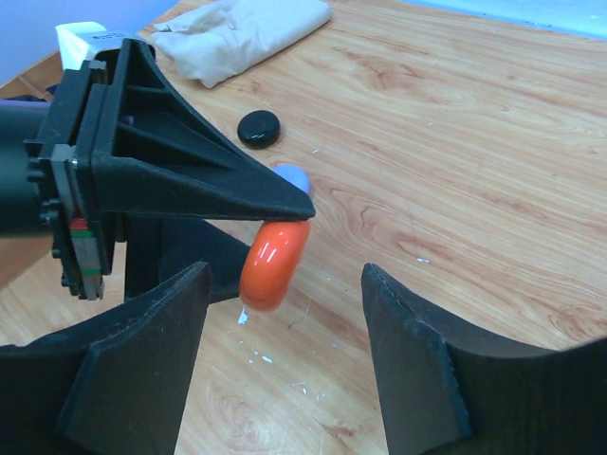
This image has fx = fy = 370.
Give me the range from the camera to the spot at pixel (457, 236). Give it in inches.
About 12.5 in

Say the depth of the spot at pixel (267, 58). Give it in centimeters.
About 50.4 cm

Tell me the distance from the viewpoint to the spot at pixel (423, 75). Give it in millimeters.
About 435 mm

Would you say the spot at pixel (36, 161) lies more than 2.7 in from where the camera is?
Yes

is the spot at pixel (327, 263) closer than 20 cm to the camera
No

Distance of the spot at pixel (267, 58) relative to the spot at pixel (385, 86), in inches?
About 6.9 in

